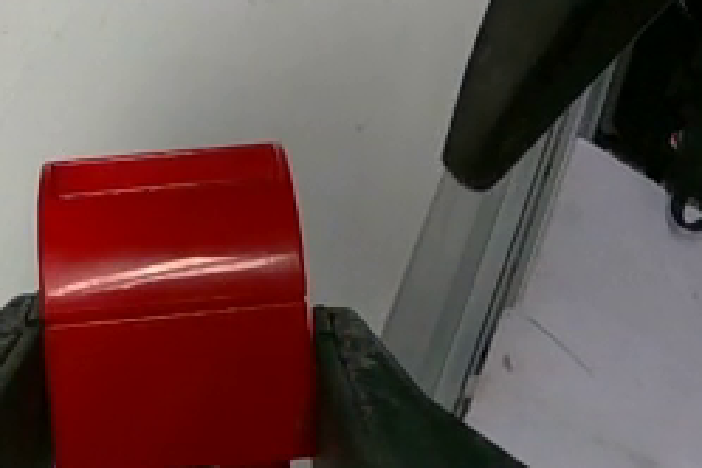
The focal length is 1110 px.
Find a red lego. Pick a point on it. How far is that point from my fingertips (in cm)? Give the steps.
Where the fingertips would meet: pixel (187, 330), depth ≈ 14.9 cm
Red lego: pixel (176, 314), depth ≈ 13.3 cm
Forward = object depth - fingertip depth = 13.3 - 14.9 = -1.6 cm
Right of the fingertips ≈ -0.1 cm
Down from the fingertips ≈ -0.4 cm
Distance = sqrt(forward^2 + right^2 + down^2) = sqrt((-1.6)^2 + (-0.1)^2 + (-0.4)^2) = 1.7 cm
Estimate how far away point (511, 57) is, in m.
0.144
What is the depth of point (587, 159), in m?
0.485
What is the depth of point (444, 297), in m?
0.447
